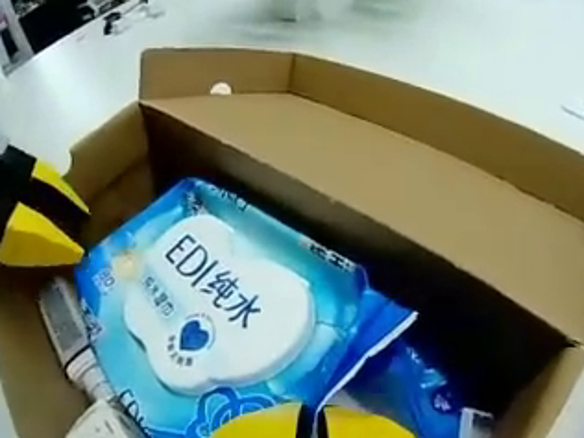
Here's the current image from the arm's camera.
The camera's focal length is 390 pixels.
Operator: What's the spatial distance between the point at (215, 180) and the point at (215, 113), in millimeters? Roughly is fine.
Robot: 51 millimeters
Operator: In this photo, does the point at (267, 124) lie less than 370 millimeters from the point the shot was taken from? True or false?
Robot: true
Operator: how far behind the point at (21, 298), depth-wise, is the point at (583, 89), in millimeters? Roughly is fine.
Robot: 110 millimeters
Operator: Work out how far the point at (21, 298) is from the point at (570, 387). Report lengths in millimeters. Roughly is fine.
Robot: 283 millimeters
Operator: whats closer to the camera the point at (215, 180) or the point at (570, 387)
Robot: the point at (570, 387)
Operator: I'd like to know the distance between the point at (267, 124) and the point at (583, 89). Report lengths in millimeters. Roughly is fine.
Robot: 345 millimeters
